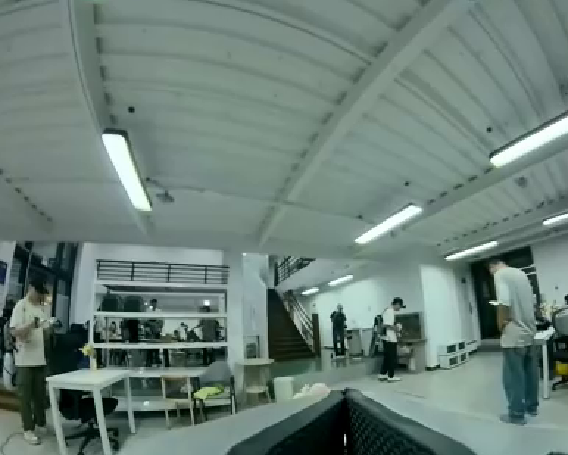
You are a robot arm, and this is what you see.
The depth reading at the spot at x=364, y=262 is 5.47 metres.
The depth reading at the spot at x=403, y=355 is 3.61 metres.
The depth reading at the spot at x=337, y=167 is 2.46 metres.
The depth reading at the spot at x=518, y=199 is 2.46 metres.
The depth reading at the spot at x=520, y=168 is 1.78 metres.
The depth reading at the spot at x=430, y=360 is 3.34 metres.
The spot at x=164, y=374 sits 2.33 metres from the camera.
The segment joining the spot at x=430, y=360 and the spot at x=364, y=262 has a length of 2.90 metres.
